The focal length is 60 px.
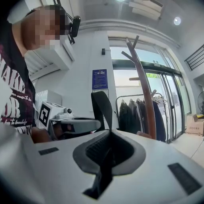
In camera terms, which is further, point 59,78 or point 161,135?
point 59,78

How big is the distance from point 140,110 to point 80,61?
65.51 inches

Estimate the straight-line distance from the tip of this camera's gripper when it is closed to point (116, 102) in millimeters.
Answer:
943

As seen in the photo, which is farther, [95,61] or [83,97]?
[95,61]

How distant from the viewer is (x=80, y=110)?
110.2 centimetres

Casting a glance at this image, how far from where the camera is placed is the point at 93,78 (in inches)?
45.97

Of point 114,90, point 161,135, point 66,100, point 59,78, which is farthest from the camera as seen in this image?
point 59,78

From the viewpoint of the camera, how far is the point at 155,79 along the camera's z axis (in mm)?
1391

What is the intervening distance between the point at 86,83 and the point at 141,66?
1079 mm

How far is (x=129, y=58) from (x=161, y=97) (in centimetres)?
115.0

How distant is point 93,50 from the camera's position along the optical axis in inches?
53.13

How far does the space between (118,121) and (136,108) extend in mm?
358

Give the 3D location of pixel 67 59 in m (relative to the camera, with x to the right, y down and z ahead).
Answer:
(-0.848, -0.977, 1.189)

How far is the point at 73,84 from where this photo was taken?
3.985ft

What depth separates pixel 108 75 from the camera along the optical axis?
1.143 metres

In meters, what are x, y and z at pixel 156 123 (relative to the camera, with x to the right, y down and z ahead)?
(0.770, 0.318, 0.631)

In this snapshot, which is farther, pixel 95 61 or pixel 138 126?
pixel 95 61

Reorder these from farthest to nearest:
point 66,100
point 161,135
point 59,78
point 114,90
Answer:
point 59,78, point 66,100, point 114,90, point 161,135

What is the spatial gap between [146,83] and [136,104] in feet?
2.190

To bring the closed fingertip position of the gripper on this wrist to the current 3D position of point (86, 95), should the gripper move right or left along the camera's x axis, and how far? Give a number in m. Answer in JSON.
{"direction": "left", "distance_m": 0.315}

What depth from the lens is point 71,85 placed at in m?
1.215

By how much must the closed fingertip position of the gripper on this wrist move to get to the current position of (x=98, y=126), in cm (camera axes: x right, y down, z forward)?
(-1.9, 1.1, 4.3)

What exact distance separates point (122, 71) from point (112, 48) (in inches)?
44.07

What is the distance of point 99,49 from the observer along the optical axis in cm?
132.5

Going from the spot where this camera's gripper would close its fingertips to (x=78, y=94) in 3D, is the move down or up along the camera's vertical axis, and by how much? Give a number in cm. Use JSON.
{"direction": "up", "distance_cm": 20.2}

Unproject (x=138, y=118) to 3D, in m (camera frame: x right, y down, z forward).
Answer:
(0.479, 0.233, 0.705)

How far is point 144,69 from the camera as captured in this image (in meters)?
1.434
